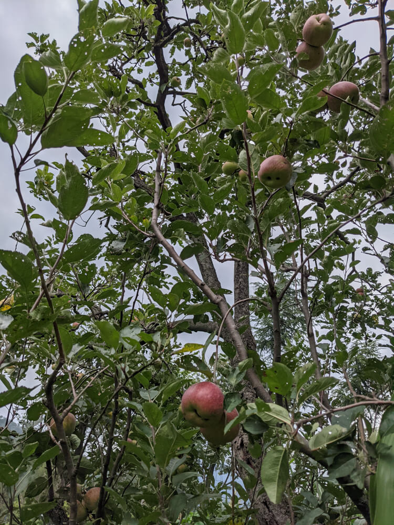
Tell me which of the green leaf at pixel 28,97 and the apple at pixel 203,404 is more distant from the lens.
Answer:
The apple
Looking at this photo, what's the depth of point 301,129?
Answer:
Approximately 81.8 cm
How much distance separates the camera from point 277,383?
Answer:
Approximately 61.8 cm
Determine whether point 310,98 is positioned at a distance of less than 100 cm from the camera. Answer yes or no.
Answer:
Yes
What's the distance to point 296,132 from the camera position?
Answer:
Approximately 82.2 cm
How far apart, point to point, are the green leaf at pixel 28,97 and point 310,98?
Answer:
Approximately 41.7 cm
